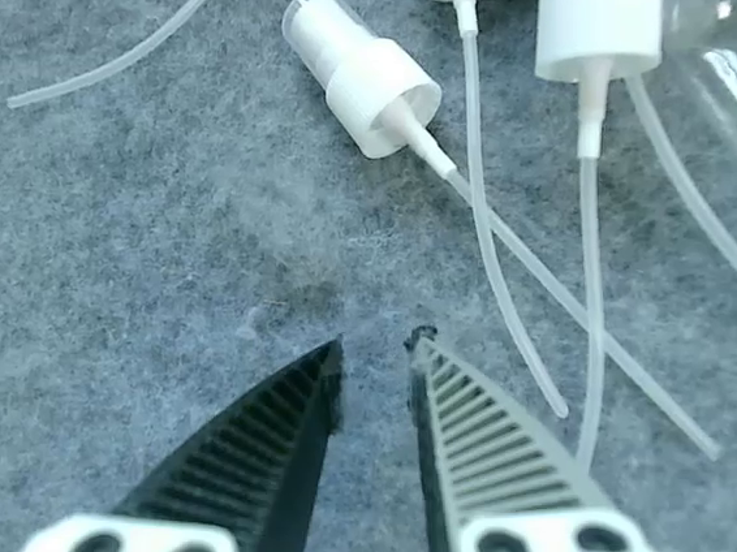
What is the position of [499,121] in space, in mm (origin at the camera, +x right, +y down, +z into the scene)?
(30, -36, 136)

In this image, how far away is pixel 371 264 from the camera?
14.1 cm

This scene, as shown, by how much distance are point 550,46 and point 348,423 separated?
0.303ft

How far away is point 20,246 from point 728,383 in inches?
7.15

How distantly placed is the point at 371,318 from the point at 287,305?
2.2 cm

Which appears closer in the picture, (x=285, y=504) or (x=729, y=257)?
(x=285, y=504)

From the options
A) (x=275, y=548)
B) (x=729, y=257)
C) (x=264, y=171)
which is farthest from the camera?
(x=264, y=171)

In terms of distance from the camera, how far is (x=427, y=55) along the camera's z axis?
0.465 feet

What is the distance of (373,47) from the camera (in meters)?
0.127

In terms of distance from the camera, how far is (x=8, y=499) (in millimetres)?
162

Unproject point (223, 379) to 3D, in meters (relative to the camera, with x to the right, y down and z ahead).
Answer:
(-0.037, 0.026, 0.149)

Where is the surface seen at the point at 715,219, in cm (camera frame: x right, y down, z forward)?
(7.2, -1.2, 12.4)

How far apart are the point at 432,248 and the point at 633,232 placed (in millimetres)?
43

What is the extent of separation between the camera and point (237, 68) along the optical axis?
0.506ft

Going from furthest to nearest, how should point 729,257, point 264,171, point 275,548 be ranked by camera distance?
1. point 264,171
2. point 729,257
3. point 275,548

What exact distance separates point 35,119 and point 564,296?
0.503 feet

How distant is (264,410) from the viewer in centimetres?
11.1

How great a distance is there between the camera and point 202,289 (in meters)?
0.152

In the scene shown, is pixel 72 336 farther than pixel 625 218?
Yes

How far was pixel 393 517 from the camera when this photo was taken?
13.6 centimetres

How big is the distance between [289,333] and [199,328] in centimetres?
2.5

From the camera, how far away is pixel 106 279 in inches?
6.29

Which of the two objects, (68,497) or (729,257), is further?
(68,497)
